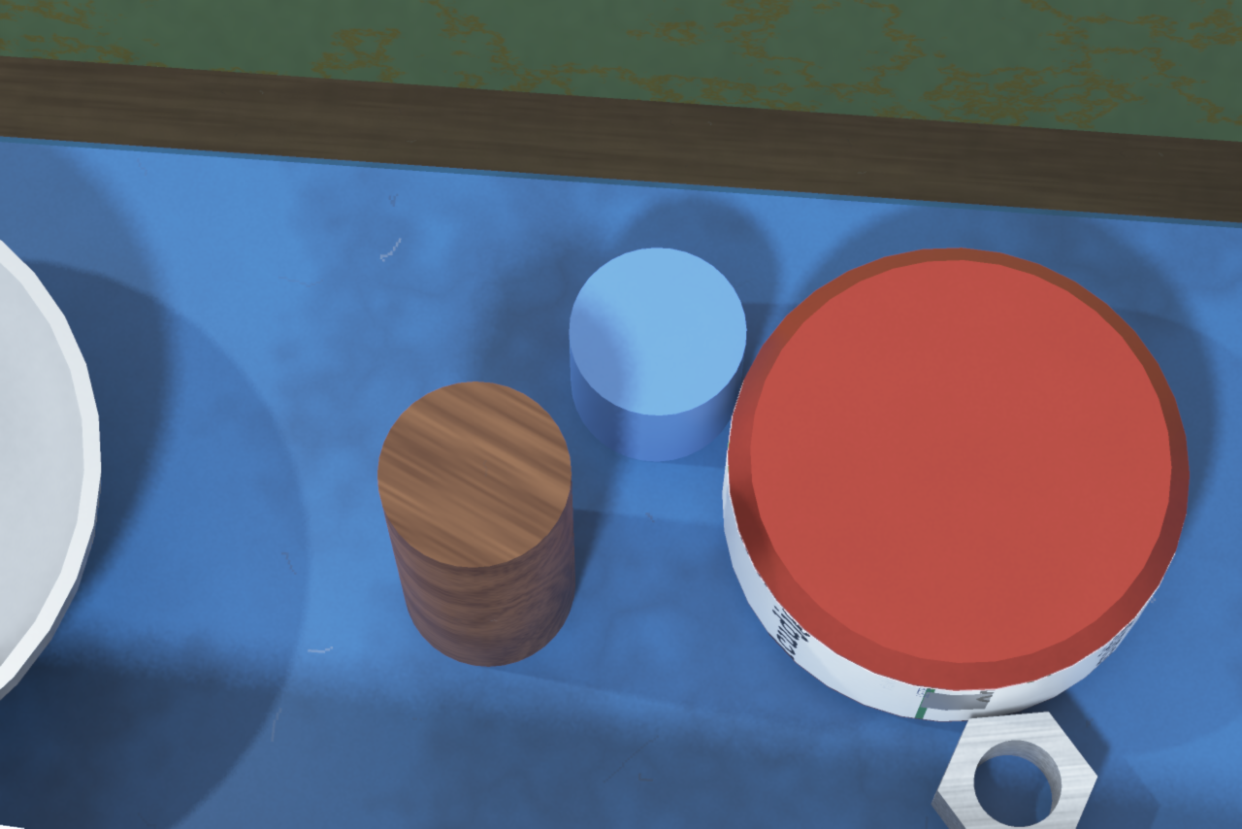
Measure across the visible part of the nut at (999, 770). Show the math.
True size ≈ 2.7 cm
Edge pixels: (946, 770), (1092, 770)
Apparent size = 1092 - 946 = 146 px
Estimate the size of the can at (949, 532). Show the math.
True size ≈ 8.8 cm
Edge pixels: (925, 719), (987, 252)
Apparent size = √((987 - 925)² + (719 - 252)²) = 471 px
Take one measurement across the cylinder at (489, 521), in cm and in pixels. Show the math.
True size ≈ 3.2 cm
Edge pixels: (392, 545), (572, 502)
Apparent size = √((572 - 392)² + (545 - 502)²) = 185 px
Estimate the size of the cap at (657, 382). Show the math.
True size ≈ 4.2 cm
Edge pixels: (657, 248), (657, 460)
Apparent size = 460 - 248 = 212 px
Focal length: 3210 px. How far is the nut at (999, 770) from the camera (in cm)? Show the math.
Distance from the camera = focal length · true size / apparent size = 3210 · 2.7 / 146 = 59.4 cm
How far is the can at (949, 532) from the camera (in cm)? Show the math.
Distance from the camera = focal length · true size / apparent size = 3210 · 8.8 / 471 = 60.0 cm
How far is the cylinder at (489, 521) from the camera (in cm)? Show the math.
Distance from the camera = focal length · true size / apparent size = 3210 · 3.2 / 185 = 55.5 cm
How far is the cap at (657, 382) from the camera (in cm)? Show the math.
Distance from the camera = focal length · true size / apparent size = 3210 · 4.2 / 212 = 63.6 cm
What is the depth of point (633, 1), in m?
1.37
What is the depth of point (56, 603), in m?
0.56
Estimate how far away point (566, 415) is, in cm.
62.5
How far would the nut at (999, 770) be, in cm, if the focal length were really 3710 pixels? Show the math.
Distance from the camera = focal length · true size / apparent size = 3710 · 2.7 / 146 = 68.6 cm
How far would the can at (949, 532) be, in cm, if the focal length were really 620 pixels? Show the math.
Distance from the camera = focal length · true size / apparent size = 620 · 8.8 / 471 = 11.6 cm
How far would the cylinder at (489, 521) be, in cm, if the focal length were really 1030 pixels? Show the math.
Distance from the camera = focal length · true size / apparent size = 1030 · 3.2 / 185 = 17.8 cm
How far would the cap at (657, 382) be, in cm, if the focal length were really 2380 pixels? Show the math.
Distance from the camera = focal length · true size / apparent size = 2380 · 4.2 / 212 = 47.2 cm
